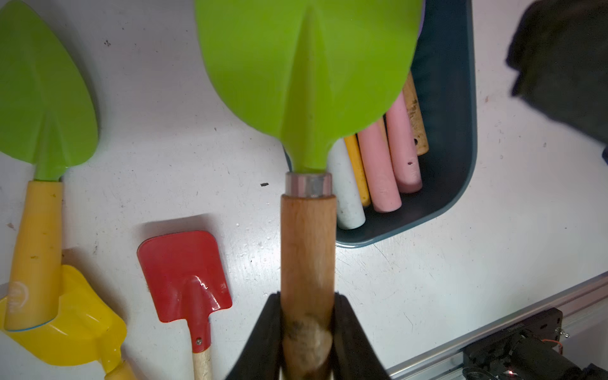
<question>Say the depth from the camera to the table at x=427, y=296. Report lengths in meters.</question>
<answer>Somewhere near 0.294 meters.</answer>
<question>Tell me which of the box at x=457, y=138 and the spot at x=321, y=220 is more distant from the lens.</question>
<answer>The box at x=457, y=138 is farther.</answer>
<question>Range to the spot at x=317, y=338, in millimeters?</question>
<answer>I'd estimate 78 millimeters.</answer>
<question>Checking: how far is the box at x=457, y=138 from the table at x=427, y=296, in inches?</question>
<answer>My estimate is 8.3 inches.</answer>
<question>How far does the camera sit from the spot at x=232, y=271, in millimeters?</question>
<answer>The depth is 221 millimeters.</answer>
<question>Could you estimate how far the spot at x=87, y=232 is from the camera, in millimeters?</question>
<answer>Roughly 183 millimeters from the viewpoint.</answer>
